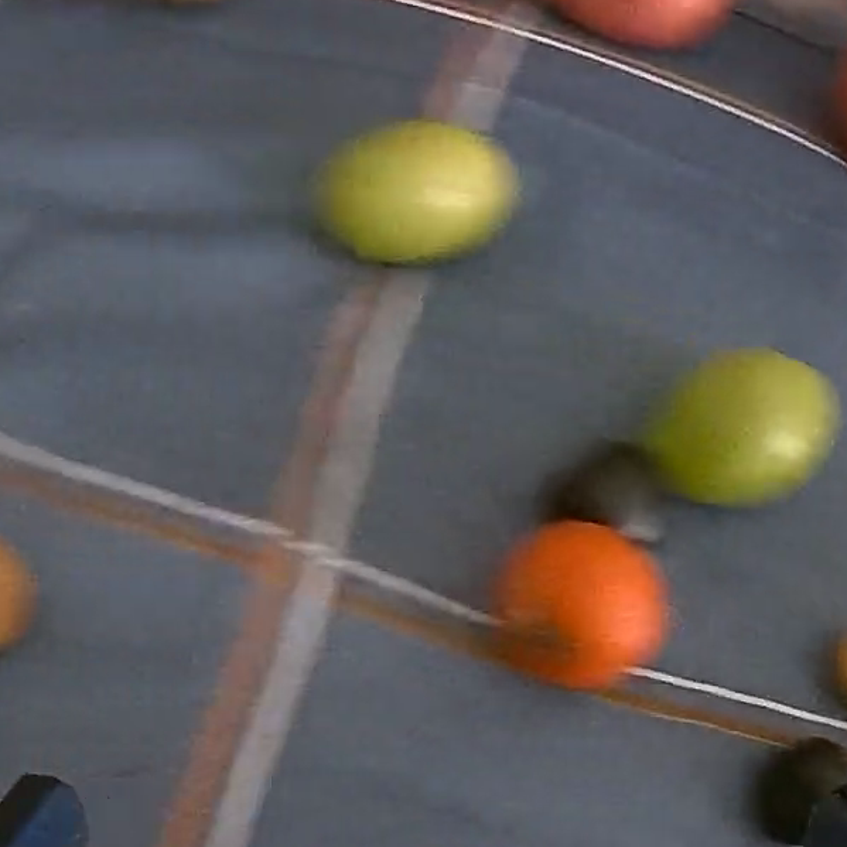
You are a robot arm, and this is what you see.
- How wide does the orange at (577, 594) measure?
- about 38 millimetres
- Give me the range from the camera to the orange at (577, 594).
- about 182 millimetres
